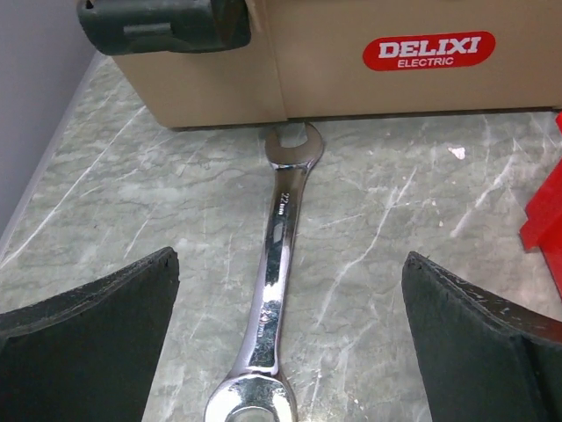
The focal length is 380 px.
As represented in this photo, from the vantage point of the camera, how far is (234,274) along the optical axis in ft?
0.801

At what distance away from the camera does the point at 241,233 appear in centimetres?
25.9

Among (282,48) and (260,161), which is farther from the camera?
(260,161)

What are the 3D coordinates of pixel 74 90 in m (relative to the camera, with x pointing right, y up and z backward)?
(-0.214, 0.126, -0.407)

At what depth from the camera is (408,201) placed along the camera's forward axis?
252mm

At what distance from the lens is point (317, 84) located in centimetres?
25.8

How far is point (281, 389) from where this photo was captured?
0.658 ft

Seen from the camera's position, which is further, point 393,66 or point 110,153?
point 110,153

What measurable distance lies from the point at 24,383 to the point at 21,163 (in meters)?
0.334

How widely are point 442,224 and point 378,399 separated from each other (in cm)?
11.4

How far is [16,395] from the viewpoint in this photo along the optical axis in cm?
6.9

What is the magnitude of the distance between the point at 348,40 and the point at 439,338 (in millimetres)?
182

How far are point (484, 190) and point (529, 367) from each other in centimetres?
21.2

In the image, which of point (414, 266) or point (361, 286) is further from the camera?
point (361, 286)

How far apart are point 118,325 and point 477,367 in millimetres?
91

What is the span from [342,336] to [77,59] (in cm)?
39.8

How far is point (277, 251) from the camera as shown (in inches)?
9.64

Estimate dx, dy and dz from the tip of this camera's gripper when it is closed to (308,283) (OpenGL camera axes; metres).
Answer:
(0.014, -0.026, -0.084)

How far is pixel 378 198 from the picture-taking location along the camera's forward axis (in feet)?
0.843

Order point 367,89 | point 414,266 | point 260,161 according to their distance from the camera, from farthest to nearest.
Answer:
point 260,161
point 367,89
point 414,266

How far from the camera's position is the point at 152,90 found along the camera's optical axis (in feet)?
0.894

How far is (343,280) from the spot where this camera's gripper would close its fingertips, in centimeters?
9.2

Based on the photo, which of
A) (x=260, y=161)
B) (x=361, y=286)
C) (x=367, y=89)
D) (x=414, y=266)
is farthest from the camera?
(x=260, y=161)

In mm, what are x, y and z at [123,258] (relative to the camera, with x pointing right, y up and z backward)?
(-106, -32, -263)

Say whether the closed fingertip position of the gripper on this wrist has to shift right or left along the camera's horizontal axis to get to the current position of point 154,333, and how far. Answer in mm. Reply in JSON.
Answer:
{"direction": "left", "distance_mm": 46}

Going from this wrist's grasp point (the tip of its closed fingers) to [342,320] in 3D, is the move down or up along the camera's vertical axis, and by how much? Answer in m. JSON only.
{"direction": "down", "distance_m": 0.045}

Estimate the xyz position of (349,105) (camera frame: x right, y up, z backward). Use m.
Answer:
(0.050, 0.077, -0.276)
